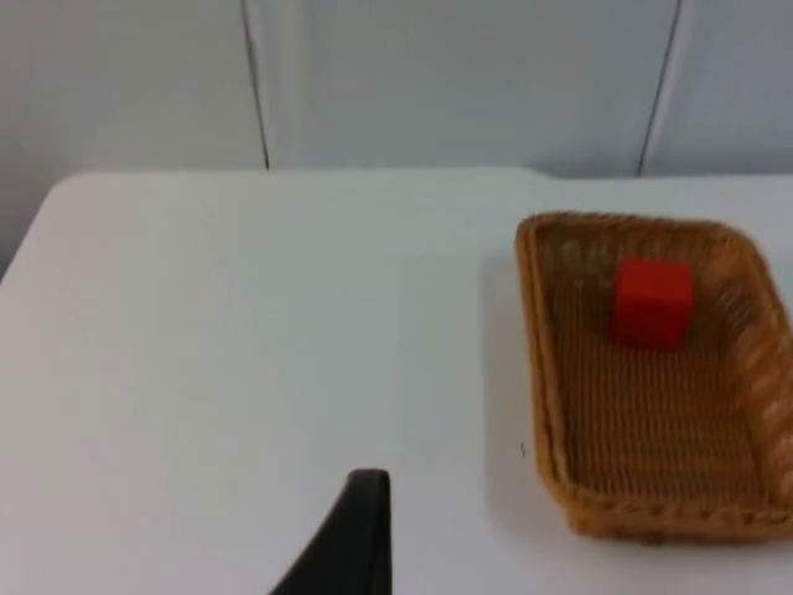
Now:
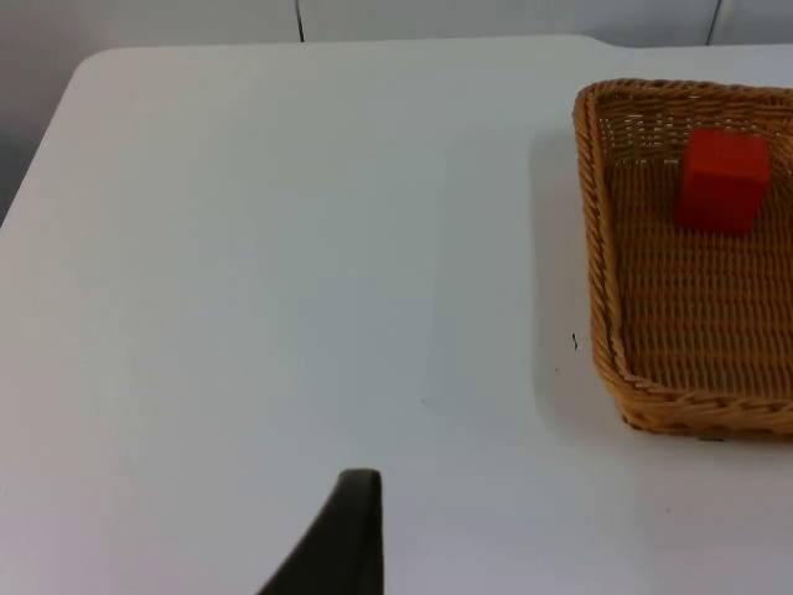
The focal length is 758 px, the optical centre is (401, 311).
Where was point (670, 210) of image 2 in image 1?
[607, 328]
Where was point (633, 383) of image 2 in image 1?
[575, 491]
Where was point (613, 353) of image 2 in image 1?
[555, 462]
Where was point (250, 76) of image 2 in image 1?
[218, 200]
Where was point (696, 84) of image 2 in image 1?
[625, 217]
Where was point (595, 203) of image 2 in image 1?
[536, 323]
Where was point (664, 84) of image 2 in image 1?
[596, 216]
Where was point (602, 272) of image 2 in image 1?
[544, 386]
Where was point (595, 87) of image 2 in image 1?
[534, 218]
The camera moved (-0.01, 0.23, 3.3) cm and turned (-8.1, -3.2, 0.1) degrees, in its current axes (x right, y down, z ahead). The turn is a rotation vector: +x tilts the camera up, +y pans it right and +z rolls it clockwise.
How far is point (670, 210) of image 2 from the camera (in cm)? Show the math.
Same point in image 1: (607, 328)
Lens distortion: small
Corrected for the turn = (607, 328) rotated by (8.1, 3.2, -0.1) degrees = (655, 219)
Shift in x = 655 - 670 = -15 px
Pixels from centre = 655 - 401 = 254 px
Depth = (focal length · move right - pixels from centre · move ahead) / shift = (758 · (-0.01) - 254 · 3.3) / (-15) = (-7.58 - 838.2) / (-15) = -845.78 / (-15) = 56.4 cm
